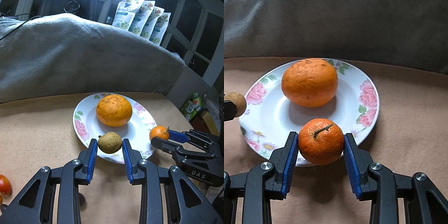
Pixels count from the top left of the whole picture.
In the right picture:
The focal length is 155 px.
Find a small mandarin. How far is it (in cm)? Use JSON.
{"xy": [321, 141], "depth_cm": 10.3}
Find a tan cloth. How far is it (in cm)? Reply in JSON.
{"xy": [418, 127], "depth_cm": 16.7}
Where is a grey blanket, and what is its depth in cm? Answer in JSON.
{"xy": [343, 15], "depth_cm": 20.5}
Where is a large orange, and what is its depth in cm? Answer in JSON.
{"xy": [310, 82], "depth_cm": 17.1}
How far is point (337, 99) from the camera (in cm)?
21.1
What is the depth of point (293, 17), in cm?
22.1
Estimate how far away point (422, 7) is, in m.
0.16
